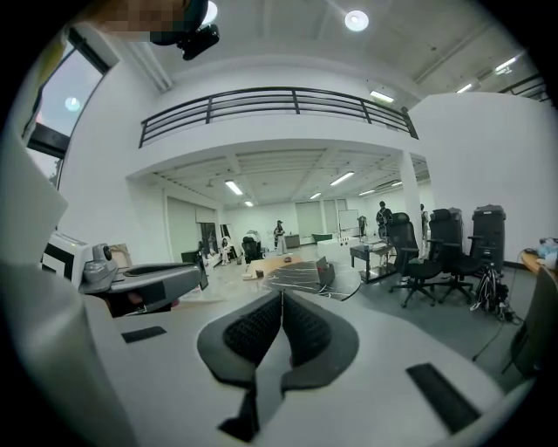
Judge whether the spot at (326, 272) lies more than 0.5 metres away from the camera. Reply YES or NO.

YES.

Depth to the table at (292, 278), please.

It's 1.12 metres away.

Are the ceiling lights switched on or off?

Switched on.

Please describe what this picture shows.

The picture shows a wide-angle view over a gripper with dark textured fingers in a large white-walled room with black office chairs, tables, and a railed upper level.

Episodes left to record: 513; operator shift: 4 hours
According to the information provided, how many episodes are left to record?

513 episodes

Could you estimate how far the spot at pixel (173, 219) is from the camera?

Depth: 3.32 metres.

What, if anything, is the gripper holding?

The gripper is not holding anything.

